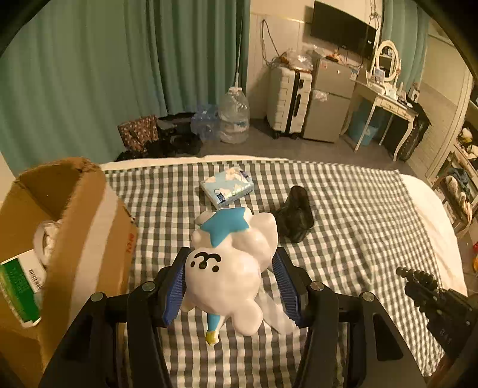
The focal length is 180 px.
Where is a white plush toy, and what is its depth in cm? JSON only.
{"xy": [230, 263], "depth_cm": 8.5}
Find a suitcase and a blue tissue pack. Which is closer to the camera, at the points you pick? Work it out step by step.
Suitcase: pixel (288, 101), depth ≈ 123.2 cm
Blue tissue pack: pixel (226, 186), depth ≈ 28.0 cm
Depths: 28.0 < 123.2
Closer to the camera: blue tissue pack
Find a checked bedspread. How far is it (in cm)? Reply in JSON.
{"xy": [358, 224], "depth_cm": 26.5}
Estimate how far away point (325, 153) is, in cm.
143.7
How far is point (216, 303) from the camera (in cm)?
8.0
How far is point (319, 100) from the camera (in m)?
1.183
